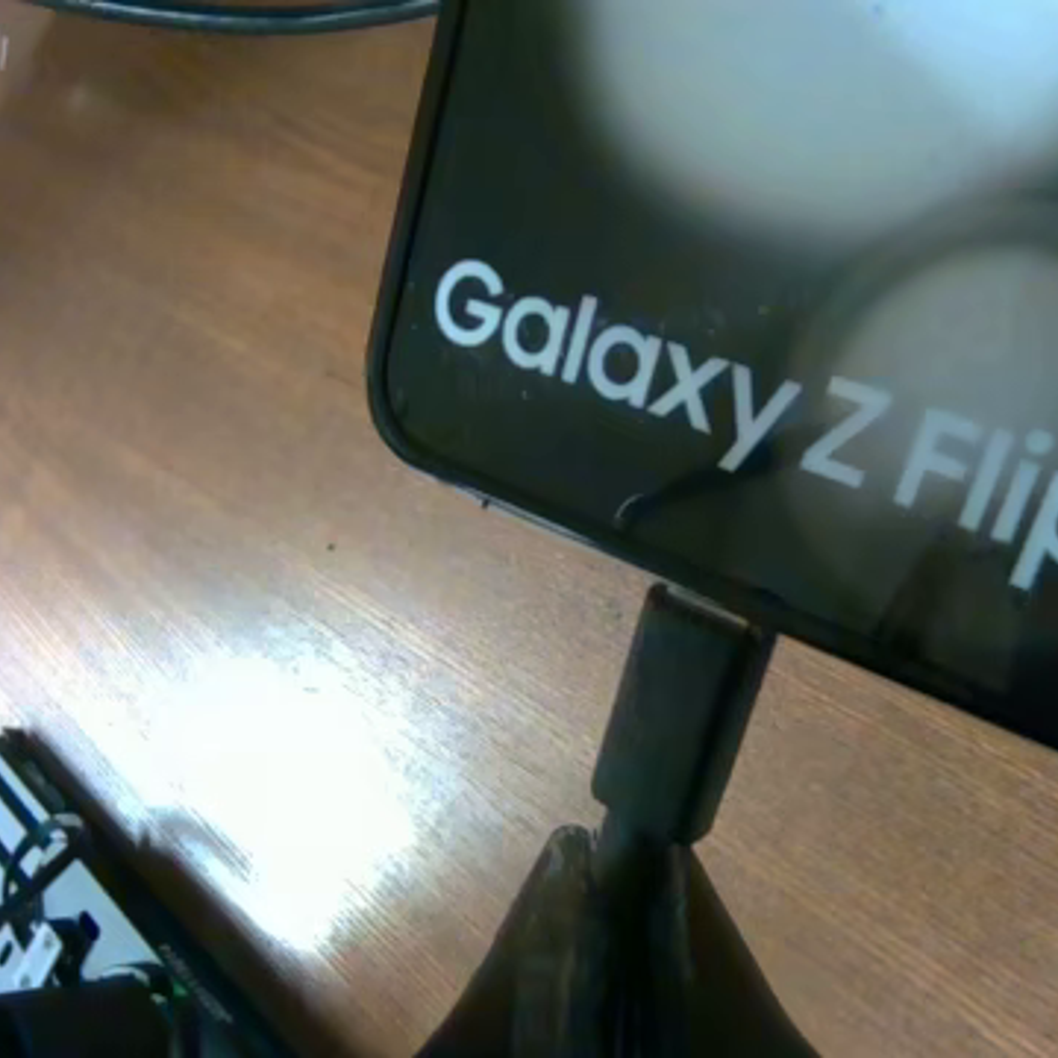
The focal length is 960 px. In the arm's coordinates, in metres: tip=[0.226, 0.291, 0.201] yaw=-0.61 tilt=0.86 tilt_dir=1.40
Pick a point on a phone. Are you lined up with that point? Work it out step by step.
Phone: at (933, 310)
Spot straight below the gripper: (957, 862)
Error right in the picture: about 0.037 m (measured parallel to the ground, though from here the point appears left of the landing spot)
Error up in the picture: about 0.037 m
Picture right, in the arm's axes = (cos(yaw), sin(yaw)) = (cos(-0.61), sin(-0.61)) = (0.820, -0.573)
Picture up, in the arm's axes = (-sin(yaw), cos(yaw)) = (0.573, 0.820)
Move = error right * picture right + error up * picture up = 0.037 * (0.820, -0.573) + 0.037 * (0.573, 0.820) = (0.052, 0.009) m
New position = tip + move = (0.226, 0.291) + (0.052, 0.009) = (0.278, 0.300) m
Distance to move = sqrt(0.052^2 + 0.009^2) = 0.053 m
Lined up (within 0.02 m)? 0.053 >= 0.02, so no
